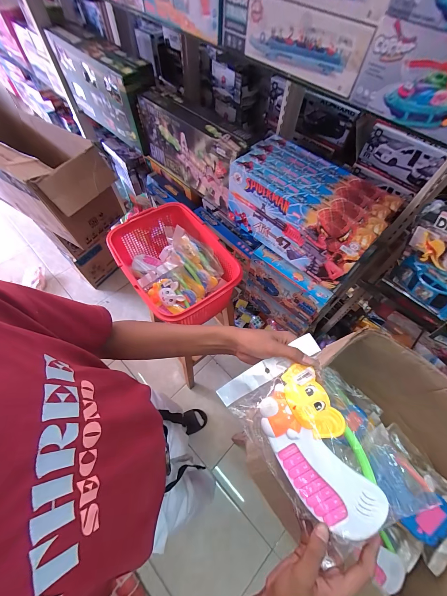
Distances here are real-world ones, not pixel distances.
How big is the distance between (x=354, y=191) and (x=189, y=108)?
1.836 ft

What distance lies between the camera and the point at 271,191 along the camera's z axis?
611 mm

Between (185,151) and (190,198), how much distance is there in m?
0.270

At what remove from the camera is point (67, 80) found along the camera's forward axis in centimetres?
101.7

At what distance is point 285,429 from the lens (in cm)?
33.0

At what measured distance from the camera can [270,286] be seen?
82.9 cm

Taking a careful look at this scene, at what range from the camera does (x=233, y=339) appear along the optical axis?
38.1 centimetres

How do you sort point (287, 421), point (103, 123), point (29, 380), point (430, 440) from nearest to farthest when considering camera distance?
point (29, 380)
point (287, 421)
point (430, 440)
point (103, 123)

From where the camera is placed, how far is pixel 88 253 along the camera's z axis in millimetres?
1418

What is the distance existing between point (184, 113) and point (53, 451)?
2.900ft

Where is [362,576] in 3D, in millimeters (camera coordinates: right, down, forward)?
(153, 306, 267)

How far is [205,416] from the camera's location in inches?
50.11

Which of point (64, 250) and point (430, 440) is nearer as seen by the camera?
point (430, 440)

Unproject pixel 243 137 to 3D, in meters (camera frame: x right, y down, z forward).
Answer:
(0.056, -0.450, 0.681)

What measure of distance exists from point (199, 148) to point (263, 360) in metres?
0.665

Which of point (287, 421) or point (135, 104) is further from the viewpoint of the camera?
point (135, 104)

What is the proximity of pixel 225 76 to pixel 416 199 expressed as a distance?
747 millimetres

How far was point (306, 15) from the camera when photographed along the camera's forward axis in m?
0.381

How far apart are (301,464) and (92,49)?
1.307 m

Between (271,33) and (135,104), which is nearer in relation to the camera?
(271,33)

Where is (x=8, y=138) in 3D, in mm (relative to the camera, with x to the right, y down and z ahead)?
(-947, -703, 1066)

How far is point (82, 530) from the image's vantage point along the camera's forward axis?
0.658 ft

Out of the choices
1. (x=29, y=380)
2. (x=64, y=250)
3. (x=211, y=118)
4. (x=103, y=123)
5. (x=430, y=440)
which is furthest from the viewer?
(x=64, y=250)
